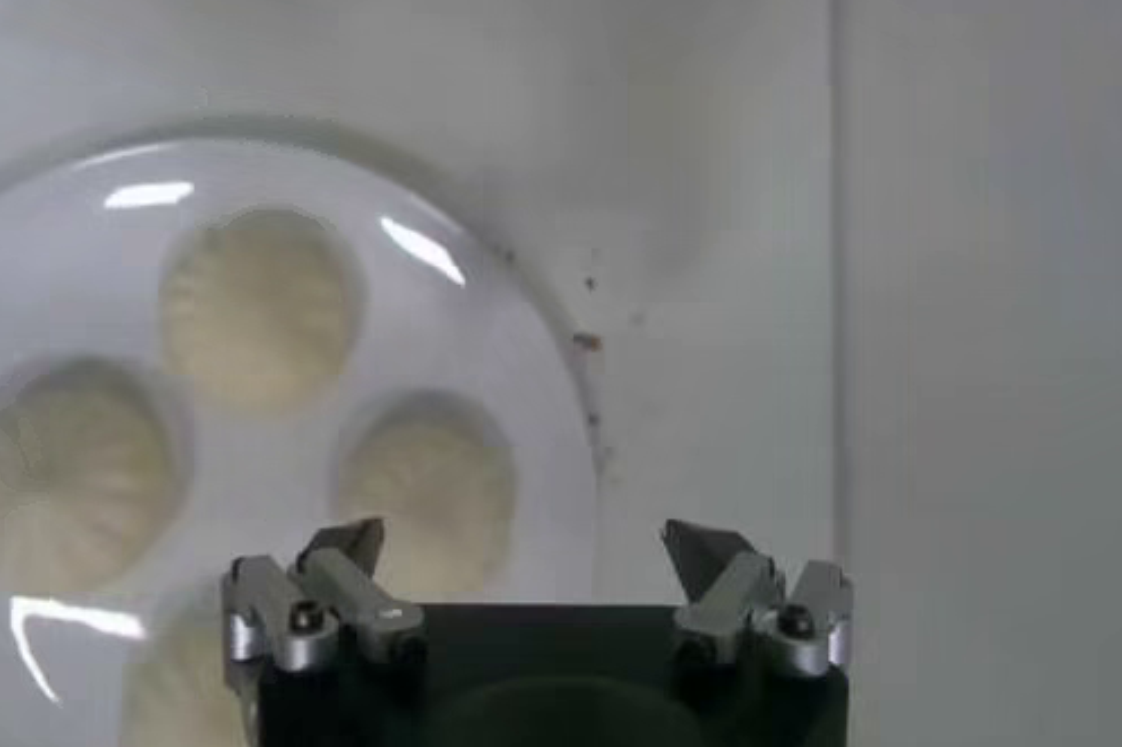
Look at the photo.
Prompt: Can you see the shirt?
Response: No

Prompt: Looking at the bun at (263, 303), how wide is it? Tell me briefly. If something is missing from the image, reply "NOT_FOUND".
Response: I'd say 3.1 inches.

